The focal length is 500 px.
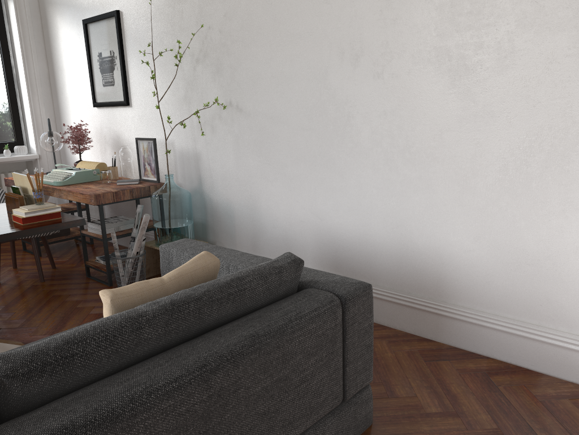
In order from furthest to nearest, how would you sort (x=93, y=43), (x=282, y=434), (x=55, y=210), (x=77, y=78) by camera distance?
1. (x=77, y=78)
2. (x=93, y=43)
3. (x=55, y=210)
4. (x=282, y=434)

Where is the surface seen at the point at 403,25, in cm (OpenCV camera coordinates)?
(61, -108, 267)

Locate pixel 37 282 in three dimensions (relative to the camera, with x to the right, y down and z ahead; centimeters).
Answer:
(-207, 45, 411)

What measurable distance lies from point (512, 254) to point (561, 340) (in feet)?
1.54

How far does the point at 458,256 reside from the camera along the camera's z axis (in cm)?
272

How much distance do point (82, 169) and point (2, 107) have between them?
5.89 feet

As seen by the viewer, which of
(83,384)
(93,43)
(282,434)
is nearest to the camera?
(83,384)

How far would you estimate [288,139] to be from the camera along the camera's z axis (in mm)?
3378

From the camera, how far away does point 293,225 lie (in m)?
3.51

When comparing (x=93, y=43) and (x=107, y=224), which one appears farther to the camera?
(x=93, y=43)

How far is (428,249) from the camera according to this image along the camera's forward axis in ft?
9.31

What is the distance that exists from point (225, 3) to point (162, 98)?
3.49ft

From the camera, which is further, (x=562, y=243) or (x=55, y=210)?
(x=55, y=210)

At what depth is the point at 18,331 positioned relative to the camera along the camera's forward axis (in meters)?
3.21

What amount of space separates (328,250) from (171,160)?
69.7 inches

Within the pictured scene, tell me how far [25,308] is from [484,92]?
10.8ft

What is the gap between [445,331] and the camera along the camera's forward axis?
2.86m

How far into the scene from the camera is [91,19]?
467 cm

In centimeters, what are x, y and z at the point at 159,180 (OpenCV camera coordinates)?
(-109, -40, 419)

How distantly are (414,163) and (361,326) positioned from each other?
46.2 inches

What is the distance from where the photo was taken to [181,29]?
389cm

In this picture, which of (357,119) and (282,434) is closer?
(282,434)

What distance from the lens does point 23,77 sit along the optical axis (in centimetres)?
539
